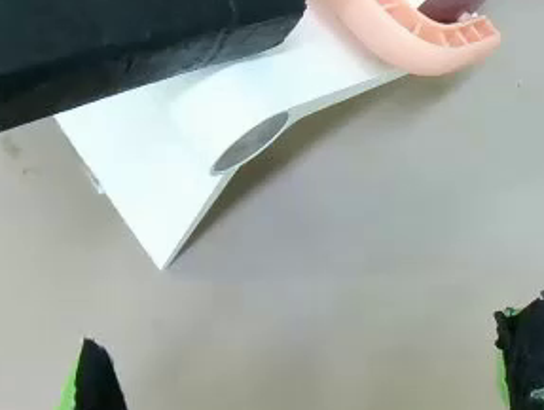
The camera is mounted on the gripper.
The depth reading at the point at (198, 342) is 0.245 m.
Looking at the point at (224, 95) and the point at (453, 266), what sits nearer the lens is the point at (224, 95).
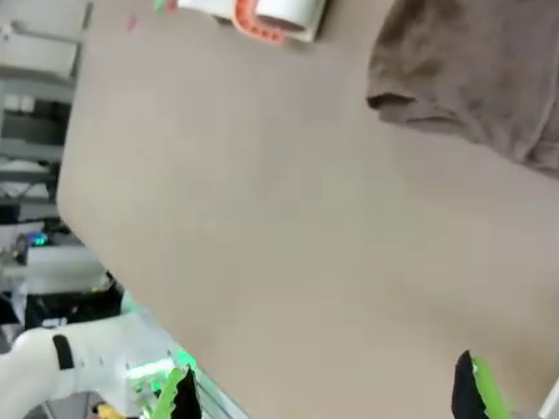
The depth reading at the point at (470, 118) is 0.262 m.
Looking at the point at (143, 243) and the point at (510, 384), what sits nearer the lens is the point at (510, 384).
